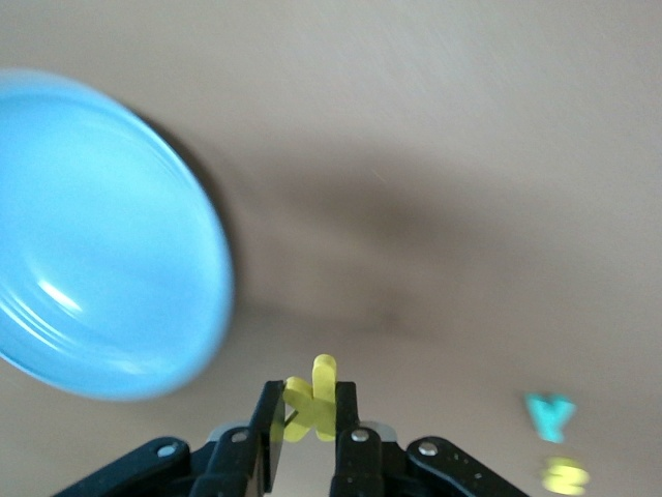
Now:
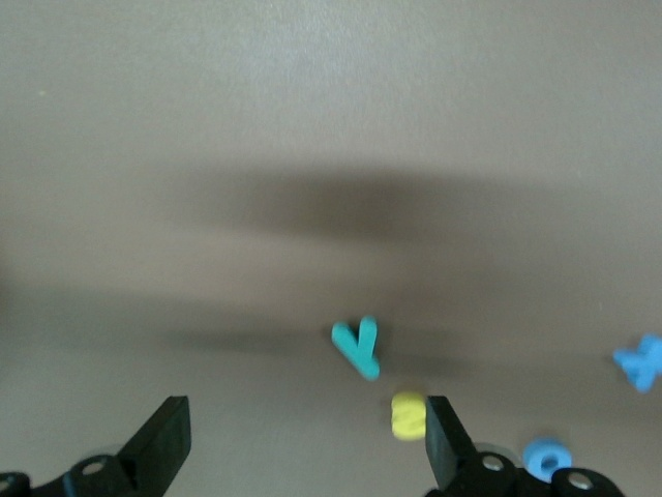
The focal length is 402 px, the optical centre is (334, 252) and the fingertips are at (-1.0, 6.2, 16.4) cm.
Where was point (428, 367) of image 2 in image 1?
[595, 443]
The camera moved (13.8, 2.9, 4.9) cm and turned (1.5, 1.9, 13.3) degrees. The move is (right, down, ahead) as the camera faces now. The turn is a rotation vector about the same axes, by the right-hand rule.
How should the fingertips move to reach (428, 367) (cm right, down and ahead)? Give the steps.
Same point in image 1: (595, 443)
Lens distortion: small
Without the rotation = (595, 443) rotated by (-1.5, -1.9, -13.3) degrees = (617, 388)
Parallax in x = 617 − 428 = 189 px
Pixels from centre = 617 − 334 = 283 px
Depth = (focal length × move right − pixels from centre × move ahead) ÷ parallax = (402 × 13.8 − 283 × 4.9) ÷ 189 = (5547.6 − 1386.7) ÷ 189 = 4160.9 ÷ 189 = 22.0 cm
Right of the camera = (x − centre x) × depth ÷ focal length = (428 − 334) × 22.0 ÷ 402 = 5.1 cm
Down from the camera = (y − centre y) × depth ÷ focal length = (367 − 252) × 22.0 ÷ 402 = 6.3 cm
From the fingertips = (right, down, depth) − fingertips = (5.1, 6.3, 22.0) − (-1.0, 6.2, 16.4) = (6.1, 0.1, 5.6) cm
Between the fingers? no
